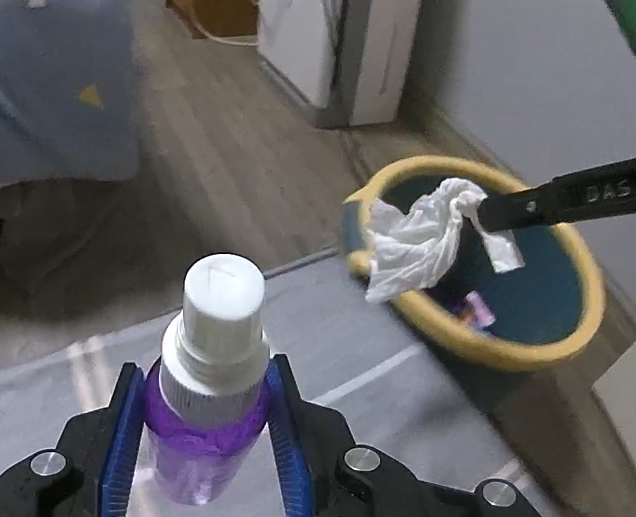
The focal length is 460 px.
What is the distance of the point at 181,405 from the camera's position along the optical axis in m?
0.09

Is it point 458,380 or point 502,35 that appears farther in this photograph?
point 502,35

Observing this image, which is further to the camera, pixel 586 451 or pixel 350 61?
pixel 350 61

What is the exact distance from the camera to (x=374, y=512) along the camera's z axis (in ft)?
0.22

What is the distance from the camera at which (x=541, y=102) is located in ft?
2.58

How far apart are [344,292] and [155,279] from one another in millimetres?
372

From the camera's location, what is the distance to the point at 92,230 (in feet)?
2.18

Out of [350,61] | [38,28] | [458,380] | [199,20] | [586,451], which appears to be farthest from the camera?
[199,20]

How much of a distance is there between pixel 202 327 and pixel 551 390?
27.50 inches

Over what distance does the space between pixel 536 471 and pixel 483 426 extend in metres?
0.33

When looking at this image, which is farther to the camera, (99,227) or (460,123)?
(460,123)

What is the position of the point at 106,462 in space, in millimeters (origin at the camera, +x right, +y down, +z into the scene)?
(-37, 38, 73)

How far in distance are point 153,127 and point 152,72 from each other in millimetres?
319

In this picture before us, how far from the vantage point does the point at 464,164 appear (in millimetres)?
497

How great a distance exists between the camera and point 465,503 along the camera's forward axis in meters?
0.08

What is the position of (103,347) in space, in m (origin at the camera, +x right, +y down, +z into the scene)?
(-0.150, 0.064, 0.300)

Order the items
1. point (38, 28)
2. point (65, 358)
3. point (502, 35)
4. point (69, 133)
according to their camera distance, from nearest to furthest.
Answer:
1. point (65, 358)
2. point (38, 28)
3. point (69, 133)
4. point (502, 35)

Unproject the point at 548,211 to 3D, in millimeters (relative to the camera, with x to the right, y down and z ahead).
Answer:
(108, -21, 194)

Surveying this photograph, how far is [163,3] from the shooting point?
1.67 m

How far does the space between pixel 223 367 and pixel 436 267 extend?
6.93 inches

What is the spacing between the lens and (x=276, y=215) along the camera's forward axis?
2.599 ft

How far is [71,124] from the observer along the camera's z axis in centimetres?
47.1

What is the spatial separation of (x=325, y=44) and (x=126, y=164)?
54.1cm
